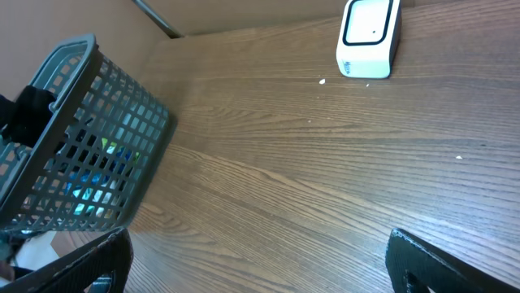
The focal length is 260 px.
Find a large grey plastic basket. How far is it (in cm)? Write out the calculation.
Pixel: (75, 187)
Opposite edges: (40, 230), (122, 71)
Size in pixels = √((122 - 40)² + (230 - 71)²) = 179 px
True size ≈ 36.0 cm
Depth = focal length · true size / size in pixels = 260 · 36.0 / 179 = 52.3 cm
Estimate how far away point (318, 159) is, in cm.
47.2
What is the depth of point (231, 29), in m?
0.81
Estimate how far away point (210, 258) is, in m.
0.51
